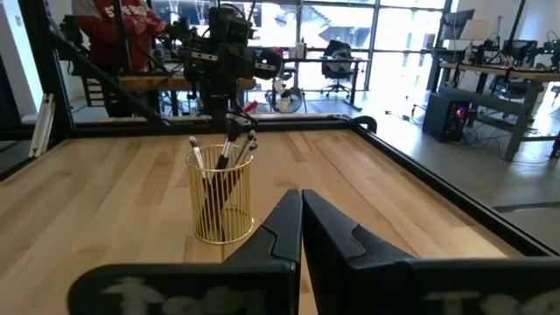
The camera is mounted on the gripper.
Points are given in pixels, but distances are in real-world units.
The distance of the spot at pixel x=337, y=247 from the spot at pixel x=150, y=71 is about 1.92 metres.
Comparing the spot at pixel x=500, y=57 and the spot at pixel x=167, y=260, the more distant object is the spot at pixel x=500, y=57.
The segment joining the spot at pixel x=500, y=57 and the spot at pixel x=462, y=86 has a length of 0.48 metres.
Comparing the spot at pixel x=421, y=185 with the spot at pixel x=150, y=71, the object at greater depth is the spot at pixel x=150, y=71.
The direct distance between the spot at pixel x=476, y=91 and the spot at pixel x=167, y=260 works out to 4.15 metres.
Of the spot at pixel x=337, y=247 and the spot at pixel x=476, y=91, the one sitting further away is the spot at pixel x=476, y=91.
